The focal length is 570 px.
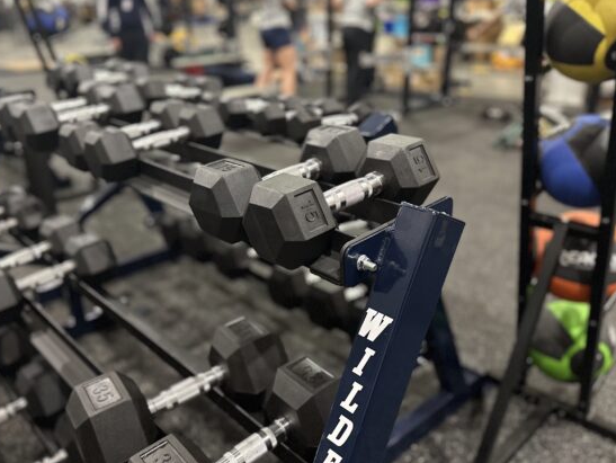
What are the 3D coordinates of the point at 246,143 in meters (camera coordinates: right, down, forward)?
(-0.44, -0.62, 4.01)

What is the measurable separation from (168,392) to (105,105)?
812 mm

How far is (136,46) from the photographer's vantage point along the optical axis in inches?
175

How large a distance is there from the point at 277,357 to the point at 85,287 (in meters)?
0.56

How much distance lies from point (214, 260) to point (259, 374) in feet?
3.25

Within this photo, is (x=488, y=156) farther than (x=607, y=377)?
Yes

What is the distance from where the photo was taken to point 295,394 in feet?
2.95

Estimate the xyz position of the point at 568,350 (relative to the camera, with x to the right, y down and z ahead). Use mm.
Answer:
(604, 279, 1364)

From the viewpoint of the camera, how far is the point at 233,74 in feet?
16.2

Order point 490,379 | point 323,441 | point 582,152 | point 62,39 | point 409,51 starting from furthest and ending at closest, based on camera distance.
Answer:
point 62,39
point 409,51
point 490,379
point 582,152
point 323,441

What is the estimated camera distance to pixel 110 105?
1416mm

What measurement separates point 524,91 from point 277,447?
0.81 m

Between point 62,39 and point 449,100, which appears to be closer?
point 449,100

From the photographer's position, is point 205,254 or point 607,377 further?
point 205,254

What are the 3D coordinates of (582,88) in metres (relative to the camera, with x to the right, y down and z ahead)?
(2.20, -1.15, 4.74)

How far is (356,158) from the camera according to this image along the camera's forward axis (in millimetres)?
918

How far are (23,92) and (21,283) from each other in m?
0.57

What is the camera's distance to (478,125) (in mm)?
4480

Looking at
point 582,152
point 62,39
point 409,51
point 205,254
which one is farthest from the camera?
point 62,39

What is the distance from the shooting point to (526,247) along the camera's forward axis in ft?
4.33

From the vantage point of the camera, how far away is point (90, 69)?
6.02 ft

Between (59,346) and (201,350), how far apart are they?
0.61 meters

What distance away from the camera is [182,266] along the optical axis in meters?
2.21
